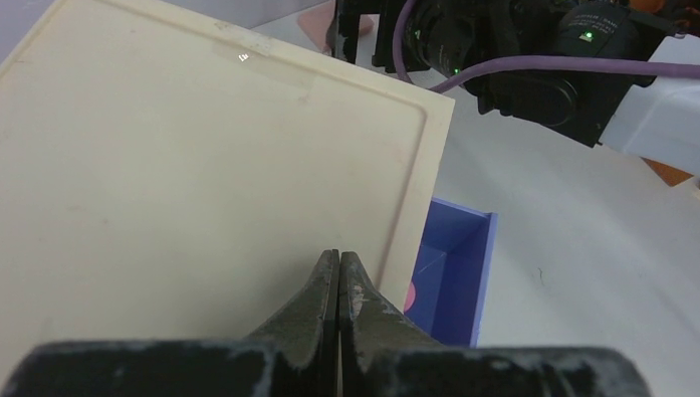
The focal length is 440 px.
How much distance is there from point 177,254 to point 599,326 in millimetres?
398

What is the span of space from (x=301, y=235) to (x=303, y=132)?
0.137 ft

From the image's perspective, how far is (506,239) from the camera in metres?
0.42

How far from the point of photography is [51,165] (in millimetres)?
152

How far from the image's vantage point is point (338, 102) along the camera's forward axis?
0.579 feet

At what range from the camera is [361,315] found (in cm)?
8.9

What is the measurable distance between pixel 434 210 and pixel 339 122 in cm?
12.8

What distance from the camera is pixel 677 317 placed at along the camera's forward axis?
415mm

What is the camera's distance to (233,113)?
169 millimetres

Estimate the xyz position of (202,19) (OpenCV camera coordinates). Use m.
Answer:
(-0.063, -0.076, 0.185)

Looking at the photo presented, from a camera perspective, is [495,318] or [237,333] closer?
[237,333]

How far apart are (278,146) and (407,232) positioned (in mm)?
58

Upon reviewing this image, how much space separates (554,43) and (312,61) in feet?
0.55

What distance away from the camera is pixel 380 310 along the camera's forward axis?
9.2cm

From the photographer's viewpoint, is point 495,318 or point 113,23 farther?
point 495,318

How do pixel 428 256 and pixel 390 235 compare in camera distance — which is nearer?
pixel 390 235

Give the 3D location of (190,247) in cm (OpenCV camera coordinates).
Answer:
(-5.4, 1.7, 14.7)

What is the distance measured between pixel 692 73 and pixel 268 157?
0.23 m

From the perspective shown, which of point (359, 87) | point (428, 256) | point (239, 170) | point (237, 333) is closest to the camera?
point (237, 333)

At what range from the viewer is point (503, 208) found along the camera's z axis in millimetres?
435

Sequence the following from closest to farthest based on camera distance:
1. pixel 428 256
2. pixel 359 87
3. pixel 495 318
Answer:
pixel 359 87, pixel 428 256, pixel 495 318

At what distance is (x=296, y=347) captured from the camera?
2.82 inches

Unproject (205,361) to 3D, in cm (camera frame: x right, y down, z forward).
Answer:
(-1.1, 1.2, 3.2)
